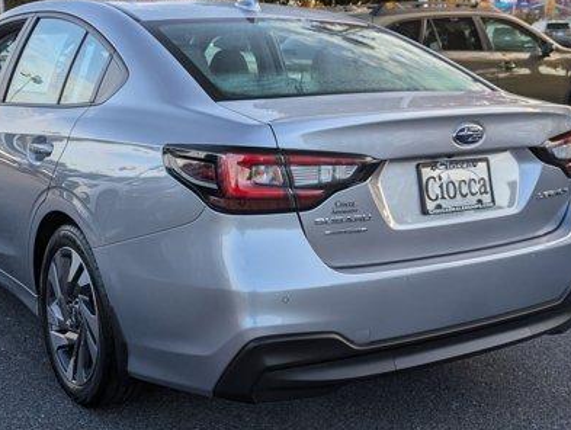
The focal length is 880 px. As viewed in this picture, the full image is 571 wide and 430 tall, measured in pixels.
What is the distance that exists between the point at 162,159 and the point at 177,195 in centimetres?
16

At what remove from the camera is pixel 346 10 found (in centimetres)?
1003

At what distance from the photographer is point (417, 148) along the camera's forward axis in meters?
2.83

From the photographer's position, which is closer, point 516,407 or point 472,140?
point 472,140

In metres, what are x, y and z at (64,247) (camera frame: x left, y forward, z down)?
(0.87, 3.42, 0.13)

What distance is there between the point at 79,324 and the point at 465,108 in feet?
5.55

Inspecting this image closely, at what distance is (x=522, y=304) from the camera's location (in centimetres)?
311

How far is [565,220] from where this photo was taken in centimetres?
330

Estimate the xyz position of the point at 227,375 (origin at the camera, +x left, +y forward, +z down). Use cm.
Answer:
(18, 271, 50)

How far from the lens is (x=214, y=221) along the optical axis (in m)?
2.68

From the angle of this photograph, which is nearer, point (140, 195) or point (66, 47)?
point (140, 195)

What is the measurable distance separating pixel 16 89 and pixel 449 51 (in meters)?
6.79

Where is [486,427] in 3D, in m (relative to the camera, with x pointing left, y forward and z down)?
(-0.75, 3.32, 0.80)

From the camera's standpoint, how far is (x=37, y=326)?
4374 mm

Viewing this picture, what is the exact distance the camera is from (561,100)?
35.5 ft

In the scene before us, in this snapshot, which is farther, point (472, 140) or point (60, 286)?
point (60, 286)

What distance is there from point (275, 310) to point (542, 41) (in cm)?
886

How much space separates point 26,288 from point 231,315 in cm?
158

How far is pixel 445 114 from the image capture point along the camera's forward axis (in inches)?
115

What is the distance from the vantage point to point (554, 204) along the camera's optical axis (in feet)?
10.6

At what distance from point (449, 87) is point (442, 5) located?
693 centimetres
